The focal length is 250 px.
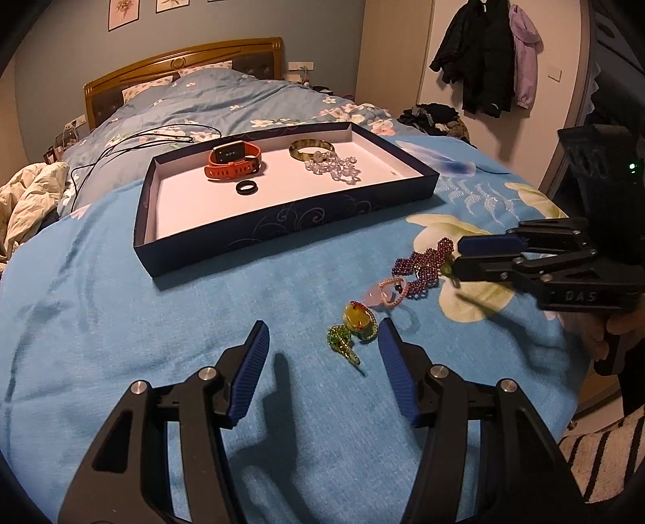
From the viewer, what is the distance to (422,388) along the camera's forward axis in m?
0.070

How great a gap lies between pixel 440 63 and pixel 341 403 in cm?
194.1

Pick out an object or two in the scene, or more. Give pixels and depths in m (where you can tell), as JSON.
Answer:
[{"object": "black cable", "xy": [133, 141]}, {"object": "purple bead necklace", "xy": [423, 266]}, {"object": "green-yellow pendant", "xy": [355, 323], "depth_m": 0.142}, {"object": "black ring", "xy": [246, 188]}, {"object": "striped sleeve", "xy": [597, 448]}, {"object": "dark blue tray", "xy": [282, 218], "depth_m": 0.186}]

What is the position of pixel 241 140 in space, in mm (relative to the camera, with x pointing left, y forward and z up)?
(110, 292, 162)

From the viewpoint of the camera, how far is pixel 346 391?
12.0 centimetres

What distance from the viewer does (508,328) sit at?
14.8 cm

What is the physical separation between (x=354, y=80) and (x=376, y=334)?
9.395 feet

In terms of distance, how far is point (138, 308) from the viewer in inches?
5.45

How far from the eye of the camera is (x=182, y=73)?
4.261 feet

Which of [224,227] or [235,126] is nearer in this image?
[224,227]

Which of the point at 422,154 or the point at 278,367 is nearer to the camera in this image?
the point at 278,367

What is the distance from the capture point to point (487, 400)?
0.061 m

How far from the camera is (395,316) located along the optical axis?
15.5cm

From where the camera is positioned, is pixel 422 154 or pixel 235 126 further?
pixel 235 126

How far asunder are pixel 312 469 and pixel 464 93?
1.887 metres

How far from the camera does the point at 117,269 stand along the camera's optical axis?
15.8cm

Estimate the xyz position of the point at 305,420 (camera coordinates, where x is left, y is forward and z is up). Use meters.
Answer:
(0.009, 0.107, -0.081)

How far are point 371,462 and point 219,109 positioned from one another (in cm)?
121.9
